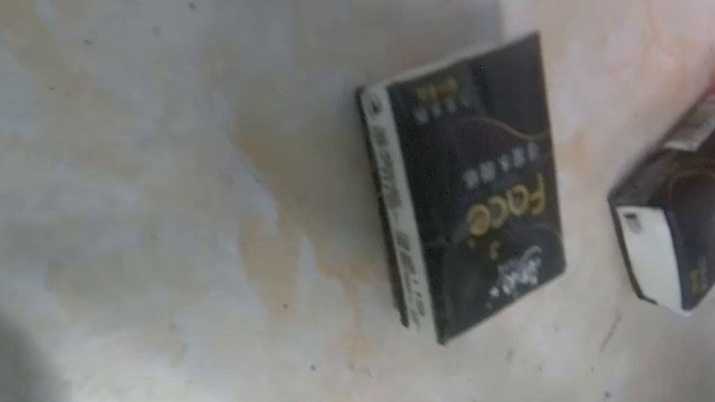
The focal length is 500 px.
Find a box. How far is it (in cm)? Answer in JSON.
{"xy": [456, 119], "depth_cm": 11.5}
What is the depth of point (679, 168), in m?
0.170
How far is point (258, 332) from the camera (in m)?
0.129
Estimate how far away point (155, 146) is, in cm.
11.0
